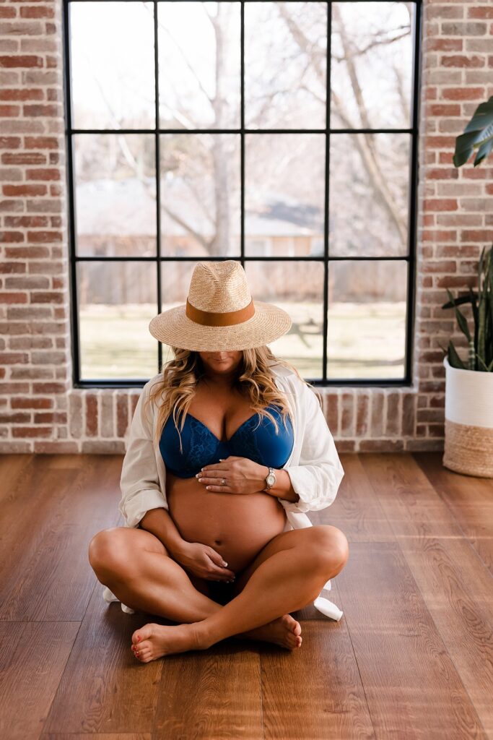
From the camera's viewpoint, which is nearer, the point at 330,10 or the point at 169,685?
the point at 169,685

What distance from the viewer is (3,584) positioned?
292cm

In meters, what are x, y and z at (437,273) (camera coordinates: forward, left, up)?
(4.44, -1.06, 0.54)

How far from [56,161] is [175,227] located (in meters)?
2.42

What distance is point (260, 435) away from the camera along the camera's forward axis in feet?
8.21

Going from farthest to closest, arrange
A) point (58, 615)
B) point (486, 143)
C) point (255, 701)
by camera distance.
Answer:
1. point (486, 143)
2. point (58, 615)
3. point (255, 701)

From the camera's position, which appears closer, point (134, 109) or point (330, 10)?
point (330, 10)

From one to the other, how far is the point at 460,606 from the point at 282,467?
2.64ft

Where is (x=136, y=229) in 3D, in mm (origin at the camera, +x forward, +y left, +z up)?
(6473, 893, 1142)

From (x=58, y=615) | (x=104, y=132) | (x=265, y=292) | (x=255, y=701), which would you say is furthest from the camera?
(x=265, y=292)

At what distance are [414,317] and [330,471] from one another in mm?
2163

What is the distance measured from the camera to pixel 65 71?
14.4 feet

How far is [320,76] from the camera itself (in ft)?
22.1

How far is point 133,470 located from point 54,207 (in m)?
2.23

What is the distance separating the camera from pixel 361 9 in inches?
250

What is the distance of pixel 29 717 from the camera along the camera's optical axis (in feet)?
6.92

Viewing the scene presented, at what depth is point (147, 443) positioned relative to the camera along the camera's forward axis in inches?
103

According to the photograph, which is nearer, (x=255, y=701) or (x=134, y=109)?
(x=255, y=701)

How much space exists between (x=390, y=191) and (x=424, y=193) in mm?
2797

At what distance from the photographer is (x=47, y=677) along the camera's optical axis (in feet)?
7.56

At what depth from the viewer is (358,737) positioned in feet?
6.64

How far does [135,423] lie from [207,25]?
4.26 metres

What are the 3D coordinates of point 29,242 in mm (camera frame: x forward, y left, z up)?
(4391, 1195, 703)
